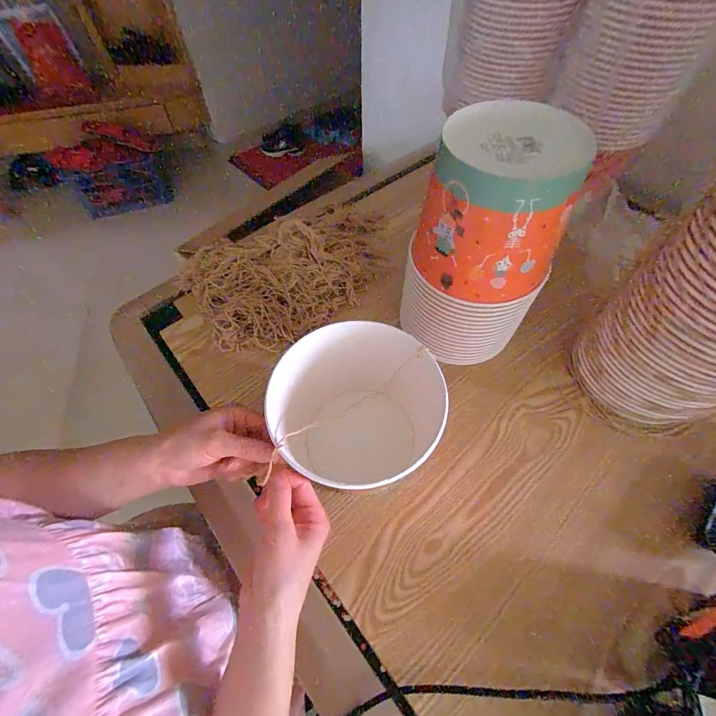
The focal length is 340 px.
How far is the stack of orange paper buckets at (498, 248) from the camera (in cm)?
36.4
